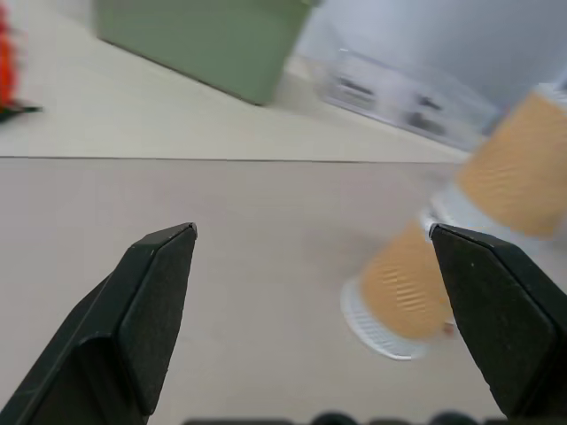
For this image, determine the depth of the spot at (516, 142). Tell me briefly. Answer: The spot at (516, 142) sits about 17.0 centimetres away.
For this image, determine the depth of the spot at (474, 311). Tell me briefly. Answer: The spot at (474, 311) sits about 8.0 centimetres away.
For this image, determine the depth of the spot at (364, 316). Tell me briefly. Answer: The spot at (364, 316) sits about 23.8 centimetres away.
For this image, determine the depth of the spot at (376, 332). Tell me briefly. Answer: The spot at (376, 332) sits about 23.2 centimetres away.
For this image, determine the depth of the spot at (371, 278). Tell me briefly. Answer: The spot at (371, 278) sits about 24.0 centimetres away.
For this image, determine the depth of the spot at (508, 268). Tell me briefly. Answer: The spot at (508, 268) sits about 7.1 centimetres away.
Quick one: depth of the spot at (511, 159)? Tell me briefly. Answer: Its depth is about 17.1 centimetres.
